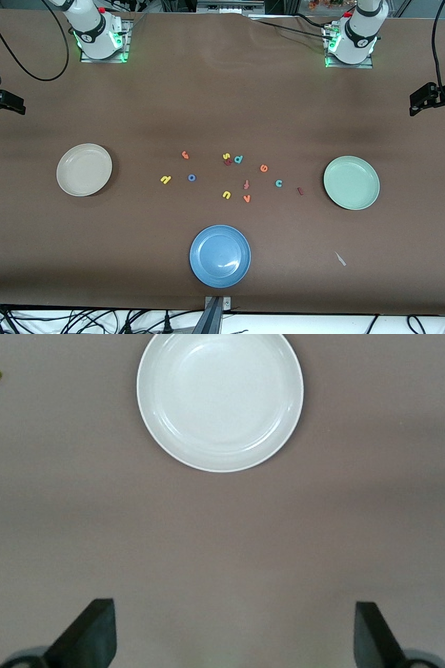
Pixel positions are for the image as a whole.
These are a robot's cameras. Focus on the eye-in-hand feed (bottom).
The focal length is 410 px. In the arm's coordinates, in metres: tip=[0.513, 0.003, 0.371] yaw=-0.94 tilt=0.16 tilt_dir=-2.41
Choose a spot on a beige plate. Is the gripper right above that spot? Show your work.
Beige plate: pixel (220, 388)
Going straight down, the gripper lands at: (248, 429)
Gap right in the image ≈ -0.034 m
Gap up in the image ≈ 0.052 m
Image right, in the arm's axes = (cos(yaw), sin(yaw)) = (cos(-0.94), sin(-0.94)) = (0.590, -0.808)
Image up, in the arm's axes = (-sin(yaw), cos(yaw)) = (0.808, 0.590)
Move = gap right × image right + gap up × image up = -0.034 × (0.590, -0.808) + 0.052 × (0.808, 0.590) = (0.022, 0.058) m
Goal = tip + move = (0.513, 0.003) + (0.022, 0.058) = (0.535, 0.061) m
Length of the move = √(0.022² + 0.058²) = 0.062 m
Lined up (within 0.02 m)? 0.062 ≥ 0.02, so no
